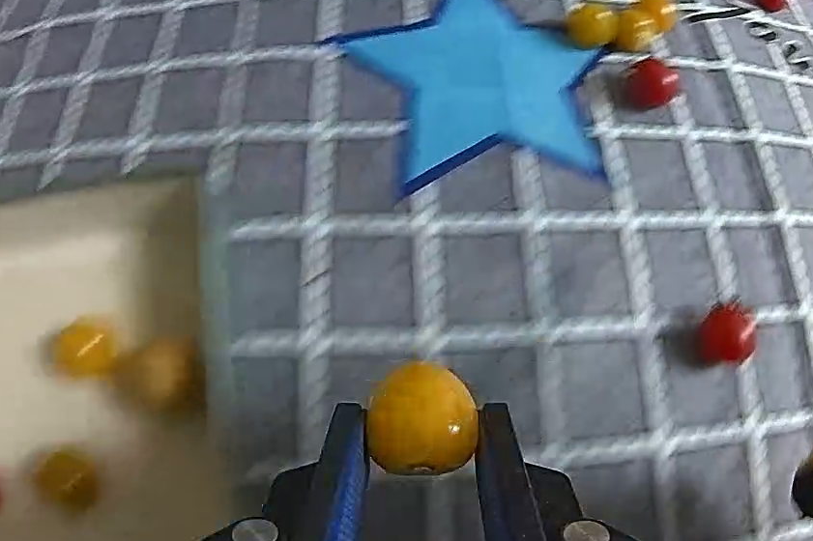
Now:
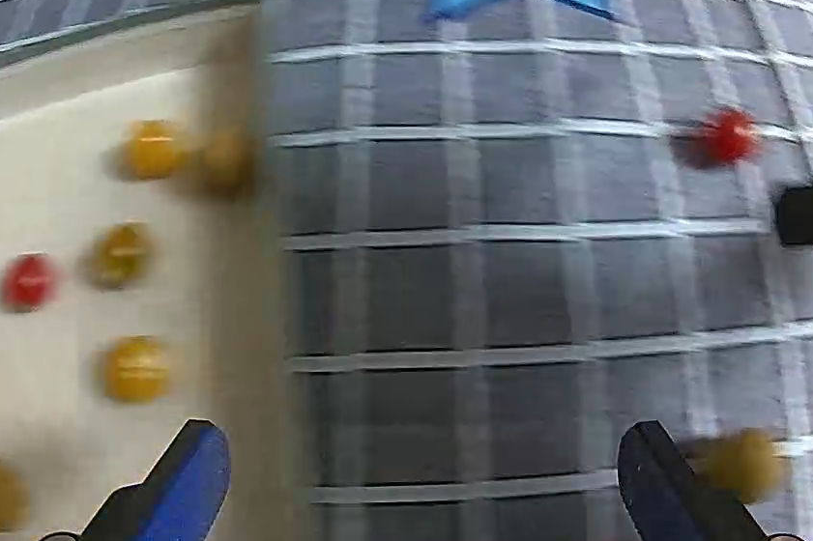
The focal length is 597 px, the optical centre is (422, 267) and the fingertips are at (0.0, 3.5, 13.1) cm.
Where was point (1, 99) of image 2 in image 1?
out of view
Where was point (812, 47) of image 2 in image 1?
out of view
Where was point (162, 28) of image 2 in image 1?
[85, 197]
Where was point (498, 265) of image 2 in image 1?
[470, 505]
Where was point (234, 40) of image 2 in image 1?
[172, 211]
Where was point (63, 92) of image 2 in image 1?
out of view
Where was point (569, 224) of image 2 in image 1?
[552, 458]
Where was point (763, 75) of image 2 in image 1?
[767, 243]
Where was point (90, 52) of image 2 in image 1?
[10, 218]
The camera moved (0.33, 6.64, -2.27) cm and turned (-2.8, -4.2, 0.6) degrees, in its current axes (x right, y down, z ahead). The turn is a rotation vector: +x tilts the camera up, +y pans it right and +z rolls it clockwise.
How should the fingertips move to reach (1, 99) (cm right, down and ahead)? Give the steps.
Match in image 1: out of view, so can't triangulate
Depth ~ 22.0 cm
Right of the camera ~ -19.7 cm
Down from the camera ~ -7.9 cm
From the fingertips = (right, down, depth) - fingertips = (-19.7, -7.9, 22.0) - (0.0, 3.5, 13.1) = (-19.7, -11.4, 8.9) cm
If I closed now, would that point be between the fingertips? no
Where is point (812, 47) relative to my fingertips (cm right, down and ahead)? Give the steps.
Match in image 1: out of view, so can't triangulate
Depth ~ 24.0 cm
Right of the camera ~ 19.7 cm
Down from the camera ~ -11.1 cm
From the fingertips = (right, down, depth) - fingertips = (19.7, -11.1, 24.0) - (0.0, 3.5, 13.1) = (19.7, -14.6, 10.9) cm
If I closed now, would that point be between the fingertips? no
